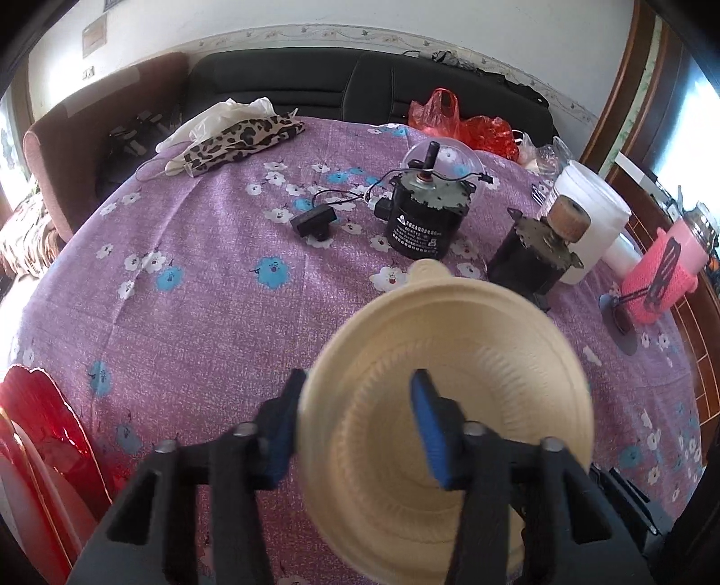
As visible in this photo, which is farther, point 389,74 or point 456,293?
point 389,74

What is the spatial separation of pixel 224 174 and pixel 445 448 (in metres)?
0.319

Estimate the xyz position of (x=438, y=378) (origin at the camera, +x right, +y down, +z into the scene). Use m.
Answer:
(0.039, 0.037, 0.130)

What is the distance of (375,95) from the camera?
2.988 ft

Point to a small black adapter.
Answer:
(315, 223)

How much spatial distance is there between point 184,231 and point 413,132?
34.2 cm

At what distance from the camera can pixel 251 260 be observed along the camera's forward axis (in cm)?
19.6

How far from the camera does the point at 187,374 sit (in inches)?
5.49

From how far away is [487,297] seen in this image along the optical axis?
0.119 metres

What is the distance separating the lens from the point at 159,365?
13.7cm

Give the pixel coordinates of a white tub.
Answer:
[595,214]

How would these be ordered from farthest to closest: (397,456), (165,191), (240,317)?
(165,191), (240,317), (397,456)

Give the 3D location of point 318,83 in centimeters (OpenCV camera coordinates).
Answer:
(-17.6, -94.6, 90.1)

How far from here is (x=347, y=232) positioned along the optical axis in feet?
0.741

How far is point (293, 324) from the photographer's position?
170 mm

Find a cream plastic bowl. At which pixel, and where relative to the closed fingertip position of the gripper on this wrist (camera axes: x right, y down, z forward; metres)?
(473, 383), offset (0.059, 0.007, 0.000)

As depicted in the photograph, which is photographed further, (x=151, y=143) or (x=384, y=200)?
(x=151, y=143)

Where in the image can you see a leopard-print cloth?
(239, 140)

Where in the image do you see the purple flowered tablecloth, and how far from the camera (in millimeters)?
(203, 293), 174 millimeters

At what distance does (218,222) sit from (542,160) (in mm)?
1118

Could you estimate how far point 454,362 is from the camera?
13.1cm

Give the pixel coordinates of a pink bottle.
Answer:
[636,284]

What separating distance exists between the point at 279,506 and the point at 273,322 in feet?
0.363
